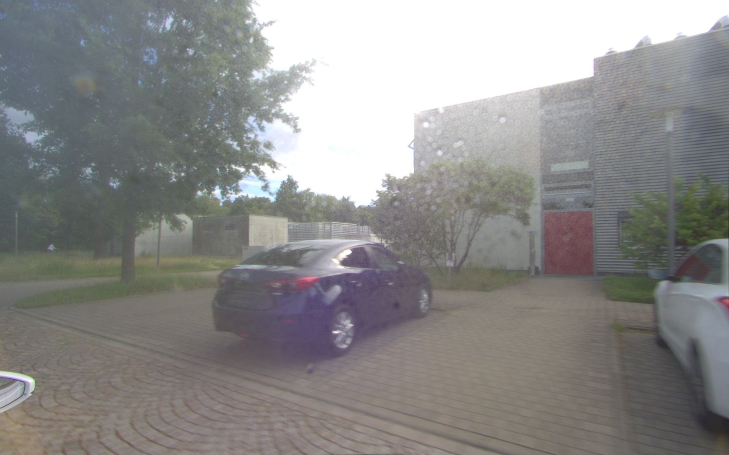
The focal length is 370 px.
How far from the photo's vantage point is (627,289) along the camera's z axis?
9450mm

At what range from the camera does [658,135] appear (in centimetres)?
1399

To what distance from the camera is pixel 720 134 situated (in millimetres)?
13055

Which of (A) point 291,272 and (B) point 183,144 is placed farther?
(B) point 183,144

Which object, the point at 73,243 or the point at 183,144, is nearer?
the point at 183,144

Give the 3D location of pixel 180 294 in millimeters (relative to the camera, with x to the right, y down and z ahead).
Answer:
(-5046, 1585, 10227)

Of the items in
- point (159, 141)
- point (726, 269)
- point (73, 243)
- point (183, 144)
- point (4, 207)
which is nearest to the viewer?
point (726, 269)

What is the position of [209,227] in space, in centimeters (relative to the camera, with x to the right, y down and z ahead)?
(-1538, -67, 3683)

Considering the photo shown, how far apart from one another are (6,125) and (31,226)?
31577 mm

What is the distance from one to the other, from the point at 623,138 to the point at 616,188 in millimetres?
1881

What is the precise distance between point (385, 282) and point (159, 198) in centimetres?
1005

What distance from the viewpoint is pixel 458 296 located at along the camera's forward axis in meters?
9.46

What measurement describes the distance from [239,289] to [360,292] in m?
1.57

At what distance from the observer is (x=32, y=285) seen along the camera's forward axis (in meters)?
12.9

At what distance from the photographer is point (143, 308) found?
8.10 meters

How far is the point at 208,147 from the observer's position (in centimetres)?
1076

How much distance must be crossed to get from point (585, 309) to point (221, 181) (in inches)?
482

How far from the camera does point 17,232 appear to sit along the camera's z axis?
3315 centimetres

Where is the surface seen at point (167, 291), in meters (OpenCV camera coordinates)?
(-5.56, 1.55, 10.48)

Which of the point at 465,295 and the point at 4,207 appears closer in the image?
the point at 465,295

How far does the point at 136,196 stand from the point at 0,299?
13.7ft

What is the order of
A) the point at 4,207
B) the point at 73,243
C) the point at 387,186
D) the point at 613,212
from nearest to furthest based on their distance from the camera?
1. the point at 387,186
2. the point at 613,212
3. the point at 4,207
4. the point at 73,243

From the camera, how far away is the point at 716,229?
8.88 meters
